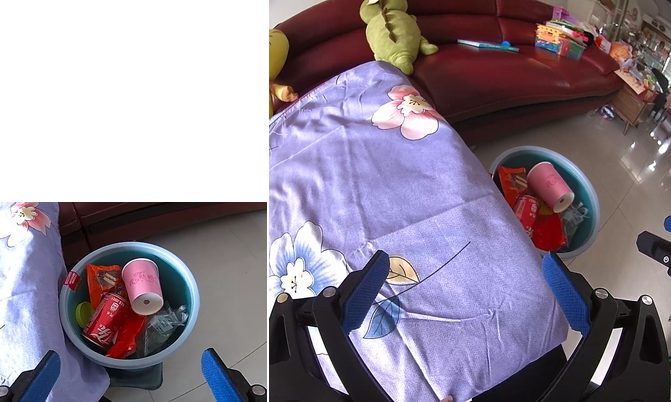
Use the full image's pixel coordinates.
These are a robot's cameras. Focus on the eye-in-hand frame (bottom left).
<question>What distance separates the blue round bin seen at (191, 299) from the camera?</question>
<answer>It's about 11.9 in away.</answer>
<question>which is deeper the red wrapper seen at (127, 337) or the green lid seen at (82, 313)</question>
<answer>It's the green lid.</answer>
<question>The pink paper cup seen at (143, 290) — real length?</question>
<answer>around 4.1 in</answer>
